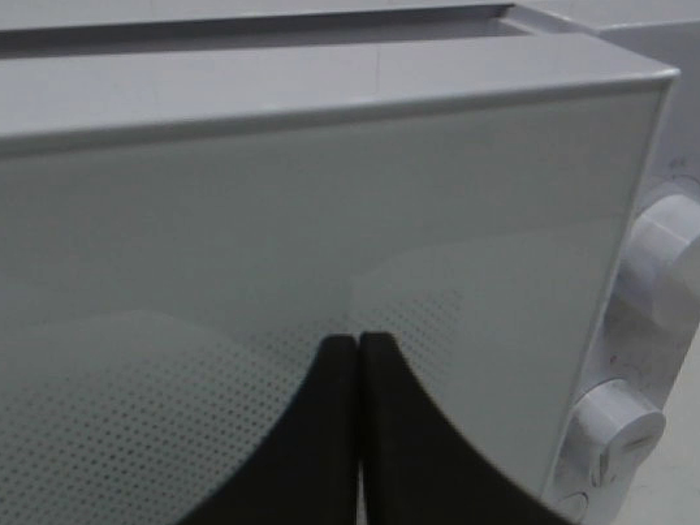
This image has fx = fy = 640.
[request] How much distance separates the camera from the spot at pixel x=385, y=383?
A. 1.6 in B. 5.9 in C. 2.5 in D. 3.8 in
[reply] D. 3.8 in
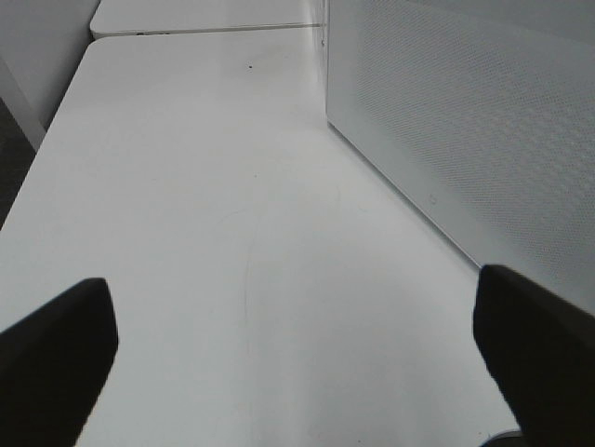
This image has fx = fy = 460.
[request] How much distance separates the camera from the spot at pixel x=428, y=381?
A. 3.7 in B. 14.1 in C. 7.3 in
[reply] B. 14.1 in
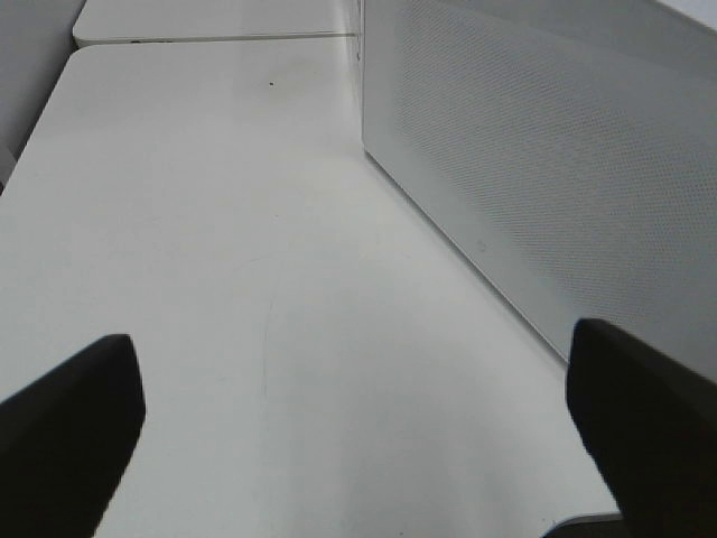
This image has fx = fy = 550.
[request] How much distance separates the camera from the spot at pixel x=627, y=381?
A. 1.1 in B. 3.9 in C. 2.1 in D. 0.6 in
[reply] B. 3.9 in
